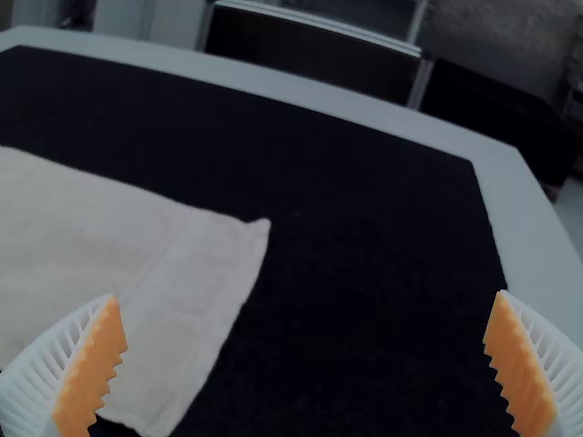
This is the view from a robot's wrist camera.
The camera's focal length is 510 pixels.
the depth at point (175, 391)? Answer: 0.309 m.
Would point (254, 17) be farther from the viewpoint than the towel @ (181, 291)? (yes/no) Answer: Yes.
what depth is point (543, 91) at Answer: 3.573 m.
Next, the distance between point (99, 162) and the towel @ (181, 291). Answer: 0.232 m.
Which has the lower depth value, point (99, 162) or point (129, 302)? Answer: Point (129, 302).
